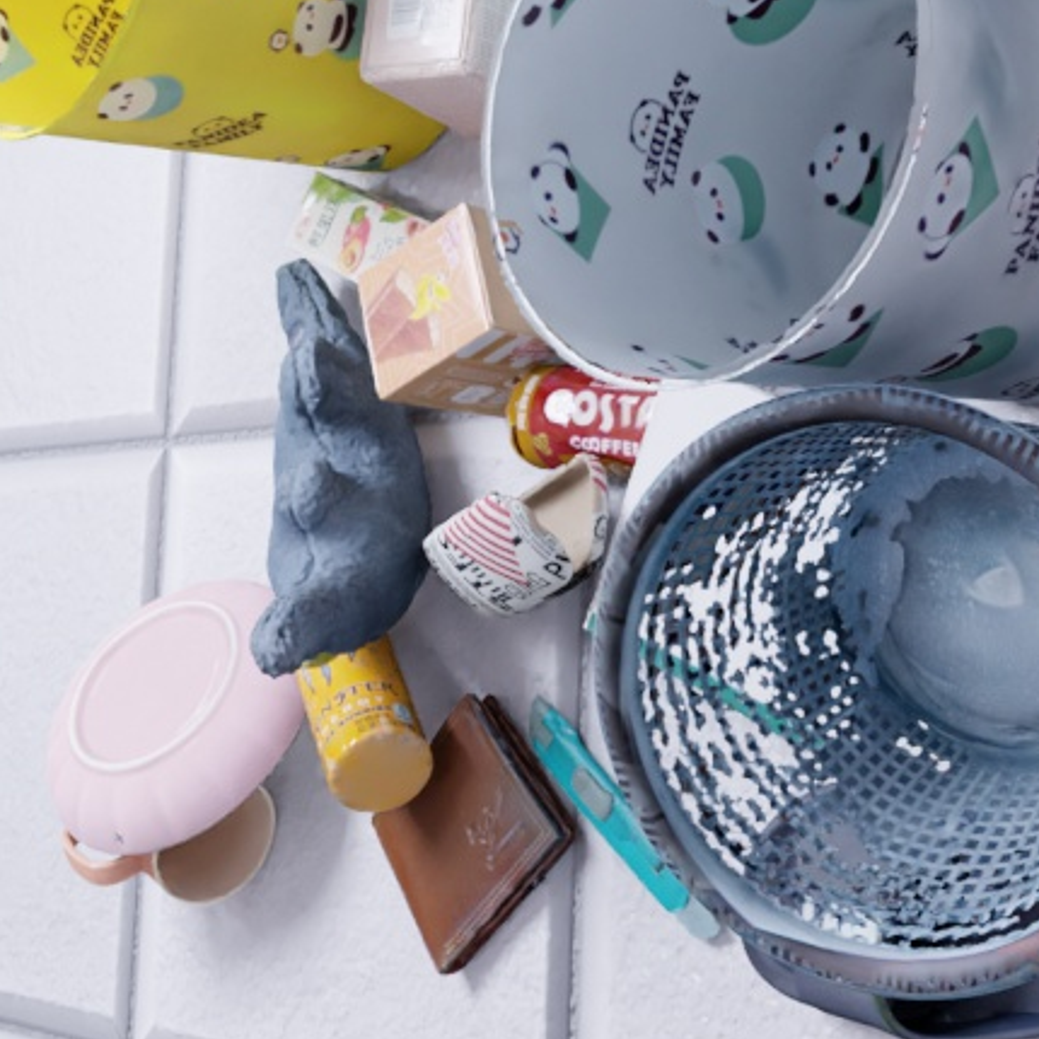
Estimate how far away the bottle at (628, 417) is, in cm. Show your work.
Opposite edges: (521, 378), (756, 403)
Physical span ≈ 12.1 cm
Span in pixels = √((756 - 521)² + (403 - 378)²) = 236 px
Focal length ≈ 2220 px
Distance from the camera = focal length · physical span / span in pixels = 2220 · 12.1 / 236 = 113.8 cm
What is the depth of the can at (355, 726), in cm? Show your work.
Opposite edges: (339, 654), (393, 811)
Physical span ≈ 9.4 cm
Span in pixels = √((393 - 339)² + (811 - 654)²) = 166 px
Distance from the camera = focal length · physical span / span in pixels = 2220 · 9.4 / 166 = 125.7 cm
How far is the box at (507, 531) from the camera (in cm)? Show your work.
Opposite edges: (435, 574), (610, 479)
Physical span ≈ 10.4 cm
Span in pixels = √((610 - 435)² + (574 - 479)²) = 199 px
Distance from the camera = focal length · physical span / span in pixels = 2220 · 10.4 / 199 = 116.0 cm
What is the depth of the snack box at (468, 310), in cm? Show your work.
Opposite edges: (409, 235), (500, 412)
Physical span ≈ 10.9 cm
Span in pixels = √((500 - 409)² + (412 - 235)²) = 199 px
Distance from the camera = focal length · physical span / span in pixels = 2220 · 10.9 / 199 = 121.6 cm
